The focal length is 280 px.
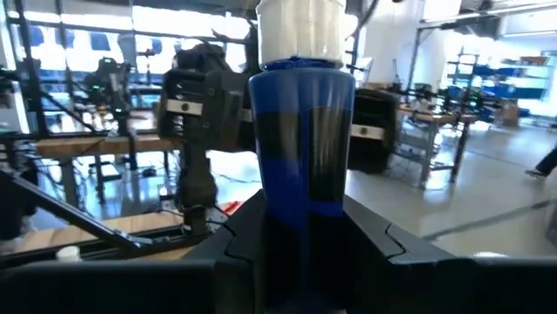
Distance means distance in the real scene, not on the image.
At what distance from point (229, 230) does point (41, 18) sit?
3.349m

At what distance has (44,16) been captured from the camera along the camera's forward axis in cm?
245.1

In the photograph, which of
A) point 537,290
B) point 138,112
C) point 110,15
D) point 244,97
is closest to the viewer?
point 537,290

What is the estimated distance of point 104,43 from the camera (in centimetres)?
371.9

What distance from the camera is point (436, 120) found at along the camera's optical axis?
310.4cm

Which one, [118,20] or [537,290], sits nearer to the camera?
[537,290]

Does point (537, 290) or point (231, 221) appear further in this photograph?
point (231, 221)

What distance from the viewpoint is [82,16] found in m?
3.606

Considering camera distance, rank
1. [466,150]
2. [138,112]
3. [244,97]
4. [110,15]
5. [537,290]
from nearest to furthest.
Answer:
[537,290] < [244,97] < [138,112] < [110,15] < [466,150]

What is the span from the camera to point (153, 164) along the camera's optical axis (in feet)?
9.217

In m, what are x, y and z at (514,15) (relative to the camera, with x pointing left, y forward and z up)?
(-3.868, 4.575, 2.258)

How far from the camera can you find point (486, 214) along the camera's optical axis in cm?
271.9

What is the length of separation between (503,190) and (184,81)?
162.32 inches

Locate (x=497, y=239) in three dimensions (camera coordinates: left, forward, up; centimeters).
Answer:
(-179.7, 229.1, -69.4)

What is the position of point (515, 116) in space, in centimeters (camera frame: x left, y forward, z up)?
(-421.2, 495.6, 66.6)

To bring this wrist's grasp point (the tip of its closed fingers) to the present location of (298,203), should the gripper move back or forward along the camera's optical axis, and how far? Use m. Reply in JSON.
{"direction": "back", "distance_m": 0.028}

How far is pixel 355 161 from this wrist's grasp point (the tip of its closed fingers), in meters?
0.134

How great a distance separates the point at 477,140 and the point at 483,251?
12.561ft

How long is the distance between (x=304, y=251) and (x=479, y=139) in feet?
20.859

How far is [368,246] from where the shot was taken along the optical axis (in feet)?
0.225

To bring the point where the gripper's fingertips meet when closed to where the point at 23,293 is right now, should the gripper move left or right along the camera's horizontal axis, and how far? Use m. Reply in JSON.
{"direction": "left", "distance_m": 0.041}

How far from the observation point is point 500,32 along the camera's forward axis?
4642 mm

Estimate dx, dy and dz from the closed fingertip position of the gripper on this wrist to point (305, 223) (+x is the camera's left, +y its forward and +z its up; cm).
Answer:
(0.3, -2.8, -0.1)

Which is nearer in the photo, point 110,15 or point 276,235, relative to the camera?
point 276,235

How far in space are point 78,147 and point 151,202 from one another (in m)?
1.039

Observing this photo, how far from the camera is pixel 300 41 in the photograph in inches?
3.10

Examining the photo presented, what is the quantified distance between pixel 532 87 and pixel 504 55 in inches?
30.95
